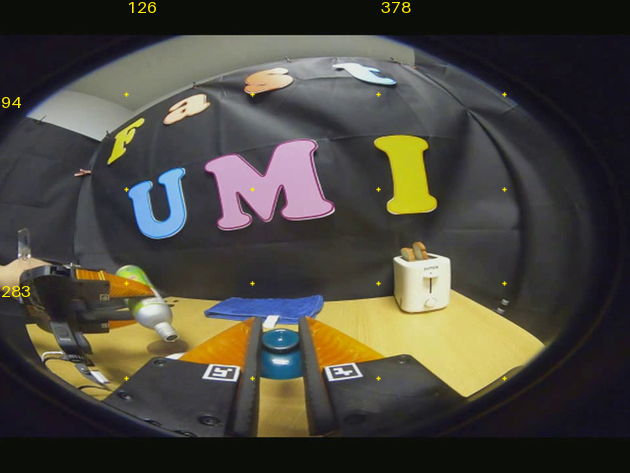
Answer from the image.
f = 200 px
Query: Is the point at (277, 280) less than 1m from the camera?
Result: Yes.
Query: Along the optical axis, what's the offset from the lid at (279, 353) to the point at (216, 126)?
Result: Approximately 0.392m.
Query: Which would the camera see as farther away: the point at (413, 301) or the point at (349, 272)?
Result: The point at (349, 272).
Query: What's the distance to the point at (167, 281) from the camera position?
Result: Approximately 0.645m.
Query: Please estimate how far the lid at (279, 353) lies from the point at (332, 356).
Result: Approximately 0.038m.
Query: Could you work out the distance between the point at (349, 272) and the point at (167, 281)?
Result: Approximately 0.726m.
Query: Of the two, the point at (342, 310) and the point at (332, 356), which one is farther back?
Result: The point at (342, 310).
